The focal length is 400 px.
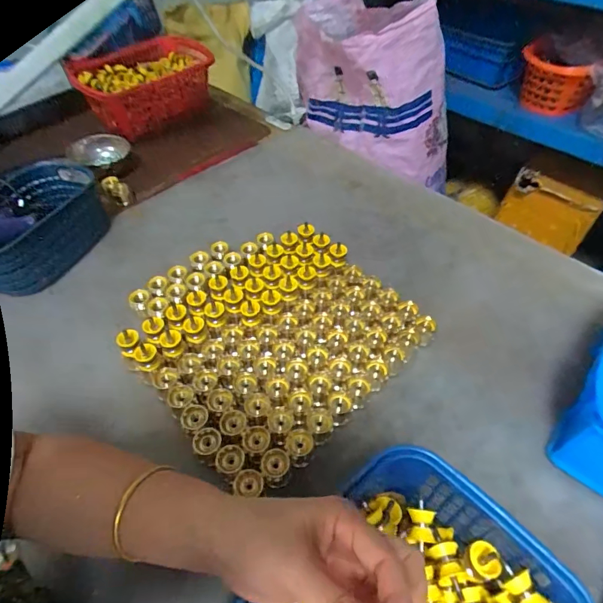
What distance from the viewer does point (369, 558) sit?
0.700 ft

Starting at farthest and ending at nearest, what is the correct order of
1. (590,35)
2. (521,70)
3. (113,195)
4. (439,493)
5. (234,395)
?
(521,70) → (590,35) → (113,195) → (234,395) → (439,493)

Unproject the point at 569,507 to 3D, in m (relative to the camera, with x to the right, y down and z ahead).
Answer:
(0.268, 0.207, 0.404)

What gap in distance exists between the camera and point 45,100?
910 mm

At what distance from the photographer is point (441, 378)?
49.6 centimetres

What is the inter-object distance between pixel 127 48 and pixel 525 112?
101.5cm

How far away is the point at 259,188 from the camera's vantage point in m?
0.743

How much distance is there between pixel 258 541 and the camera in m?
0.220

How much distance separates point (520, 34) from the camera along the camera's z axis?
3.360 feet

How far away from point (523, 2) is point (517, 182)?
43.3 centimetres

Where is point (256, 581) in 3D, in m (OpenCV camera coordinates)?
(-0.024, 0.151, 0.217)

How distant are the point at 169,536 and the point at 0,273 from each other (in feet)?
1.566

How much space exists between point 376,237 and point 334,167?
0.721 feet

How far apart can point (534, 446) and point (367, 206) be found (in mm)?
448

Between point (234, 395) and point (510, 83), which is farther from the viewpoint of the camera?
point (510, 83)

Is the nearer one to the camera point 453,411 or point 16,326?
point 453,411

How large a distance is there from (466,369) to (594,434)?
154 mm

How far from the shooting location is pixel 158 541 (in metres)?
0.266

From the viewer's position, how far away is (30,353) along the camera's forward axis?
0.519 metres

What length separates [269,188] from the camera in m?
0.741

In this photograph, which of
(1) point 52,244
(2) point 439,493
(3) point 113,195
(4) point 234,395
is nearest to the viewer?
(2) point 439,493

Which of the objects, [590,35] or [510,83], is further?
[510,83]

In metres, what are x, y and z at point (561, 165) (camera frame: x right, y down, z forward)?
(0.799, -0.419, 1.240)
